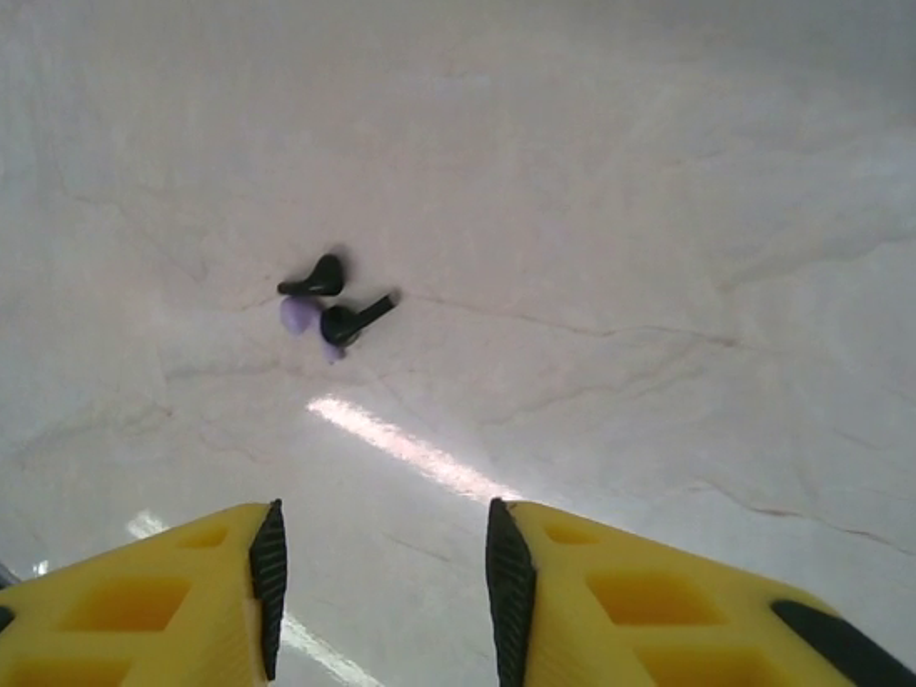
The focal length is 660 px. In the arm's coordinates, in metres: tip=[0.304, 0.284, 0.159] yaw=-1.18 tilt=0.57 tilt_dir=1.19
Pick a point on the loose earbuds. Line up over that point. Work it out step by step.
Loose earbuds: pixel (337, 327)
Spot straight below the gripper: (560, 362)
Offset right in the image ≈ -0.083 m
Offset up in the image ≈ 0.009 m
Image right, in the arm's axes = (cos(yaw), sin(yaw)) = (cos(-1.18), sin(-1.18)) = (0.381, -0.925)
Image up, in the arm's axes = (-sin(yaw), cos(yaw)) = (0.925, 0.381)
Move = offset right · image right + offset up · image up = -0.083 · (0.381, -0.925) + 0.009 · (0.925, 0.381) = (-0.023, 0.080) m
Target = tip + move = (0.304, 0.284) + (-0.023, 0.080) = (0.281, 0.364) m
Distance to move = √((-0.023)² + 0.080²) = 0.083 m
Already lined up (within 0.02 m)? 0.083 ≥ 0.02, so no
